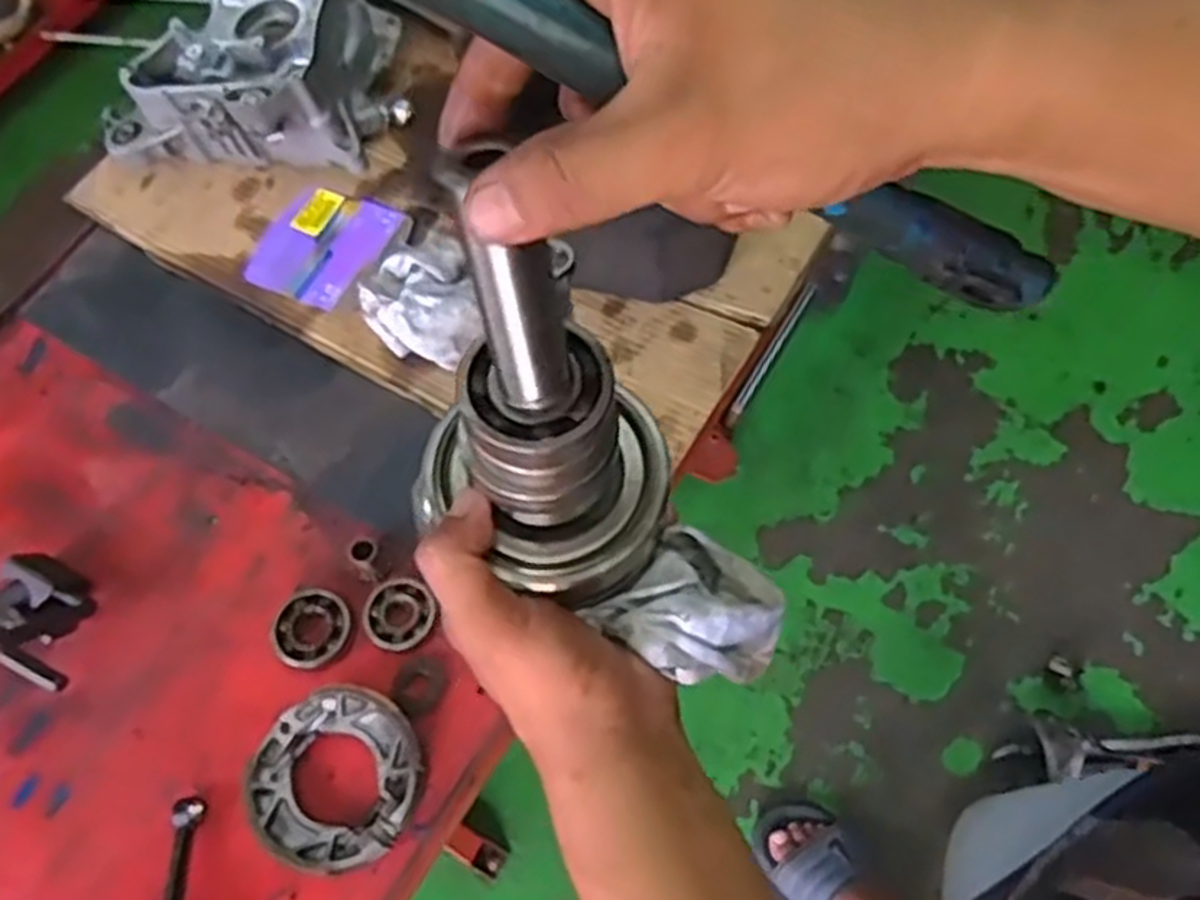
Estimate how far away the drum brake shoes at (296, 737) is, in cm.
69.2
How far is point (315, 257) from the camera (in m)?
0.89
